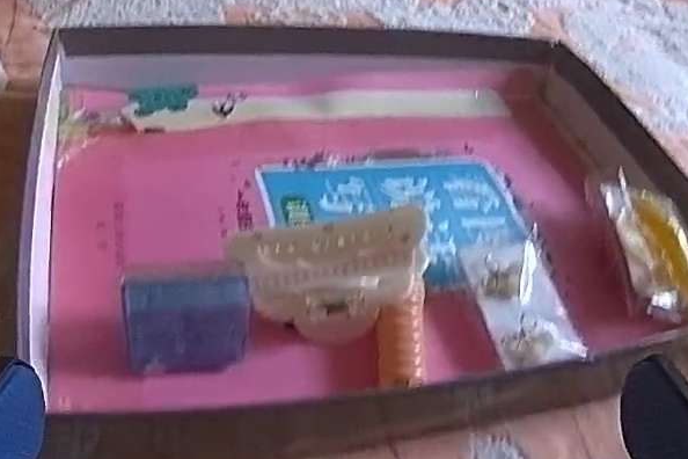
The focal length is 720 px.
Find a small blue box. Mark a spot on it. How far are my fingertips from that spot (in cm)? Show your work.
Where the fingertips would meet: at (326, 357), depth ~ 13.1 cm
Small blue box: at (184, 313), depth ~ 22.9 cm
Ahead = object depth - fingertip depth = 22.9 - 13.1 = 9.8 cm
Right of the fingertips ~ -4.7 cm
Down from the fingertips ~ 1.2 cm
Distance = sqrt(ahead**2 + right**2 + down**2) = sqrt(9.8**2 + (-4.7)**2 + 1.2**2) = 10.9 cm
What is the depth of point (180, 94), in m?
0.375
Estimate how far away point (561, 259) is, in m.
0.321
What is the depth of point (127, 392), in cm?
23.2
